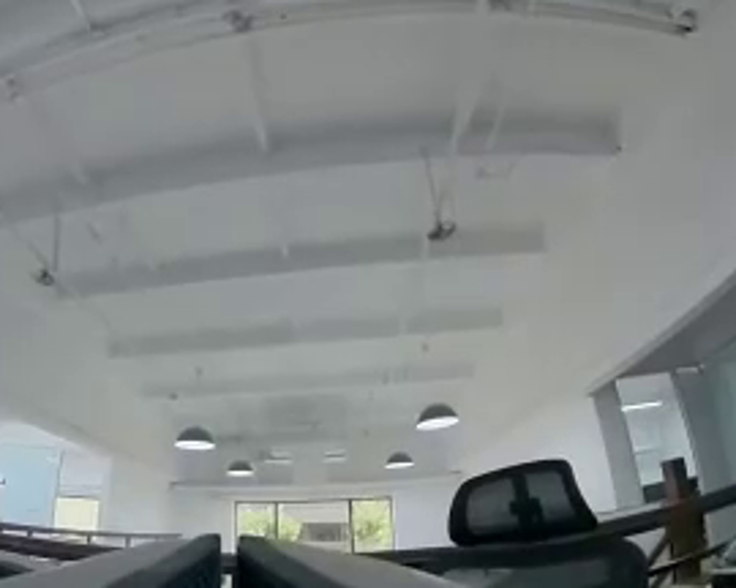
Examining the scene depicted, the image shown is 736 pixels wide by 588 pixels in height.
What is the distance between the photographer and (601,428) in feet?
13.318

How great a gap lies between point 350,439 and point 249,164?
4680mm

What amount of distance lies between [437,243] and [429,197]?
0.635 meters

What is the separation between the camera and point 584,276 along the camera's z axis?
4012mm

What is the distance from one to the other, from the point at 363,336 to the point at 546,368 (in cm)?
224.1

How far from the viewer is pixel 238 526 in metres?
5.198

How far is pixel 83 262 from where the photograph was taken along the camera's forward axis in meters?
3.558

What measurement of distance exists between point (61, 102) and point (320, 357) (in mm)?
4493

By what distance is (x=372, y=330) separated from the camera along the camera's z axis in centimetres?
541.7

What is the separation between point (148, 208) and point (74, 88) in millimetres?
1297

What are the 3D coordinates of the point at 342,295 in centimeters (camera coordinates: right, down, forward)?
(-29.7, 1.4, 486.9)

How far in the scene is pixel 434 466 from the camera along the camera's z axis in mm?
6289

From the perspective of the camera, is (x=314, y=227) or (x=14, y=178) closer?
(x=14, y=178)

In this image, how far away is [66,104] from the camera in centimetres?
210.7

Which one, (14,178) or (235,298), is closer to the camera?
(14,178)

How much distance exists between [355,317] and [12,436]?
512.0 cm

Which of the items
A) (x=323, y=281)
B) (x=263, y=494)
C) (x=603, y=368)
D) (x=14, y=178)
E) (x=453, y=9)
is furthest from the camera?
(x=263, y=494)

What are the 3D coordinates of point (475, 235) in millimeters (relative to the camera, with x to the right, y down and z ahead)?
(1102, -595, 4337)

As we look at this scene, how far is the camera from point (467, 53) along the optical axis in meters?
2.491

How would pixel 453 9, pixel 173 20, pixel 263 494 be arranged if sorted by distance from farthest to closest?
pixel 263 494 → pixel 453 9 → pixel 173 20

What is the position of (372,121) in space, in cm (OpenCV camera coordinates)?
(6.8, -122.3, 289.0)

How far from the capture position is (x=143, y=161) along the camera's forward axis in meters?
2.722

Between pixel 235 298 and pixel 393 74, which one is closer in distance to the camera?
pixel 393 74
